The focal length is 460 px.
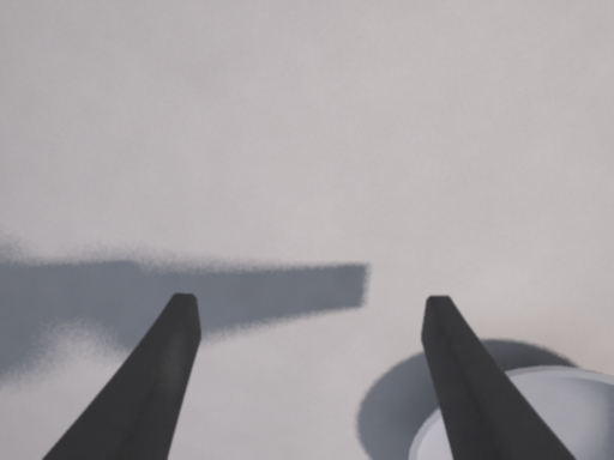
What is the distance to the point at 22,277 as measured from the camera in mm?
154

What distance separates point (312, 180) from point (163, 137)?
43 millimetres

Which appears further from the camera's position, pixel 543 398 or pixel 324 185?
pixel 543 398

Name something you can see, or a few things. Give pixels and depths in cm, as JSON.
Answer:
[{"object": "bowl", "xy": [557, 404], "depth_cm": 16.8}]

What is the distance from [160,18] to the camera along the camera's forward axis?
0.368 ft

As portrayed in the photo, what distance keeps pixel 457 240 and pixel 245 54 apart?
81 millimetres

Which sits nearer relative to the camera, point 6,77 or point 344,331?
point 6,77

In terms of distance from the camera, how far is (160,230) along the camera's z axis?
143mm

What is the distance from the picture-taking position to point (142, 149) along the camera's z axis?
0.129 metres

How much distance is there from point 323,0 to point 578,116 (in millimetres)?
72

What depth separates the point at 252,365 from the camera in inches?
6.72

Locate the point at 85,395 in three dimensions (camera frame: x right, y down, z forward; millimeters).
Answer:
(-88, 66, 183)

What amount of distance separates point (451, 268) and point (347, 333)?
0.139ft

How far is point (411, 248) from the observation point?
0.466 ft

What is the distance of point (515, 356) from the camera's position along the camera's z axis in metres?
0.163

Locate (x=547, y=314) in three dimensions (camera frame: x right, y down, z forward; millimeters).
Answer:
(80, 28, 153)

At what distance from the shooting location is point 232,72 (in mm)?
118

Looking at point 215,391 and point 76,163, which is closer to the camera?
point 76,163
